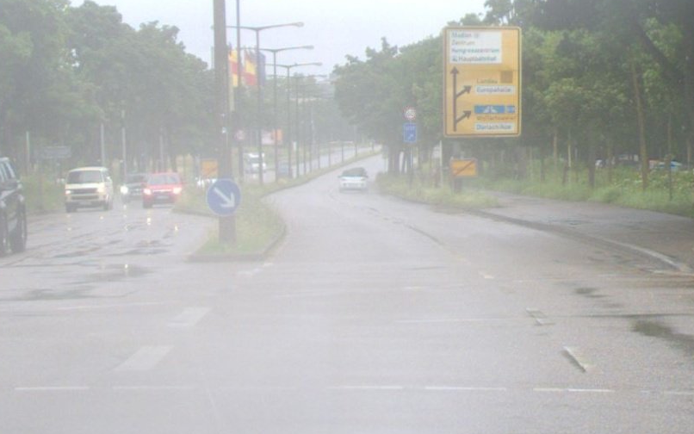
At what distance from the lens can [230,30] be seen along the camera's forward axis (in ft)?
156

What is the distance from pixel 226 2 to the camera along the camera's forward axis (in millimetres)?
47349

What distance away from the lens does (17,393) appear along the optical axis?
63.5 ft

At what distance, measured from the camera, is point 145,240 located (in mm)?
47110
